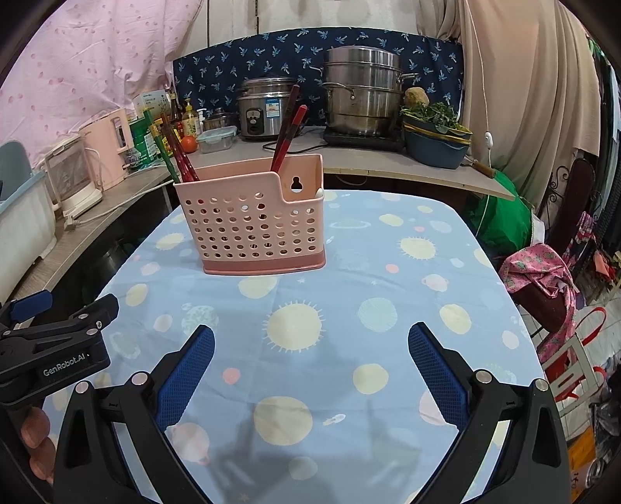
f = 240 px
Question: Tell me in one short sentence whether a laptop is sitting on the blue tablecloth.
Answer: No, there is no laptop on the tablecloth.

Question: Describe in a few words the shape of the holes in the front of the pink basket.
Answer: Small and rounded

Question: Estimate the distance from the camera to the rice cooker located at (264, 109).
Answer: 74.1 centimetres

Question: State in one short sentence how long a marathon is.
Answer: A marathon is about 42.2 kilometres long.

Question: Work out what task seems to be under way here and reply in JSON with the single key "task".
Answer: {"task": "handling chopsticks and a pink utensil holder on a table"}

